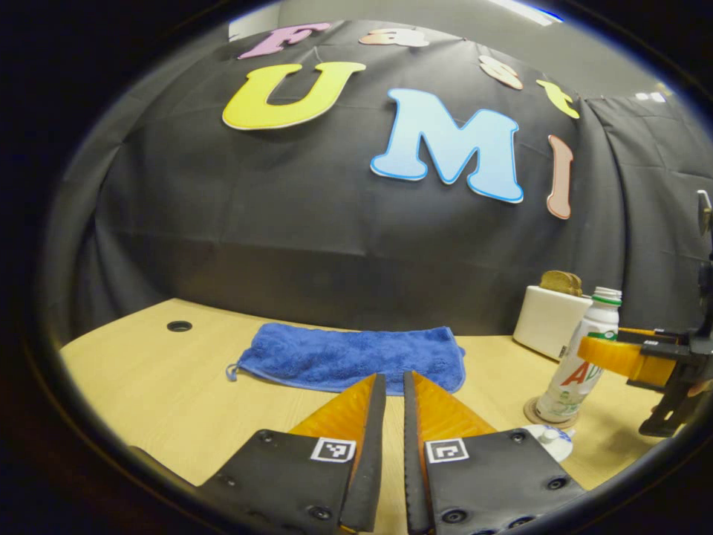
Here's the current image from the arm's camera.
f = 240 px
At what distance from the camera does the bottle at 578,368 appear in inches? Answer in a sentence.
The range from the camera to the bottle at 578,368 is 6.2 inches.
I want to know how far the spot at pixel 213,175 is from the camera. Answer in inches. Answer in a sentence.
The z-distance from the camera to the spot at pixel 213,175 is 19.1 inches.
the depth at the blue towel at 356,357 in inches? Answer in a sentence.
The blue towel at 356,357 appears at a camera distance of 14.4 inches.
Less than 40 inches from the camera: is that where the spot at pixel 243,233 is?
yep
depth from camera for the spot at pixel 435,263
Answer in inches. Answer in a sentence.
From the lens, the spot at pixel 435,263 is about 20.6 inches away.
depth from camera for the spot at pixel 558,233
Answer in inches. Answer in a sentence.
Along the camera's viewing axis, the spot at pixel 558,233 is 19.4 inches out.
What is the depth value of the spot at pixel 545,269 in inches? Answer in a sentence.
From where the picture was taken, the spot at pixel 545,269 is about 20.1 inches away.
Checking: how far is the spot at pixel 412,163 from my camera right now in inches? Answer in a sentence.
From the look of it, the spot at pixel 412,163 is 19.3 inches from the camera.
